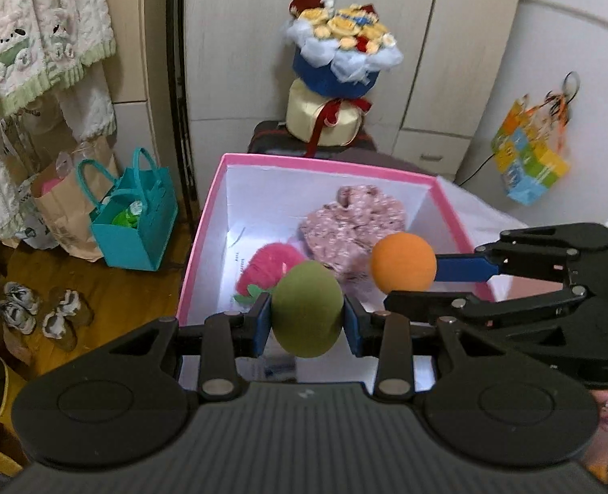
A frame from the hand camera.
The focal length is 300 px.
What's the z-distance of the pink box at pixel [204, 239] from the camera, in m?
=> 0.197 m
What's the distance from my viewpoint to the green ball at pixel [307, 309], in m?
=> 0.129 m
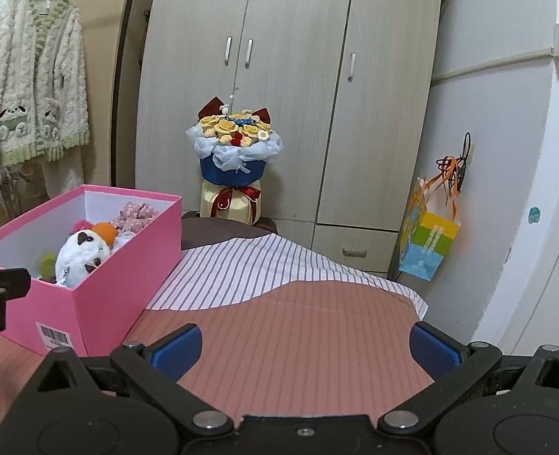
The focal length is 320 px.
What's the z-distance of point [271, 372] from the camera, in m?
=> 0.327 m
What's the distance from my viewpoint to the big wardrobe at pixel [282, 89], in m?
=> 1.048 m
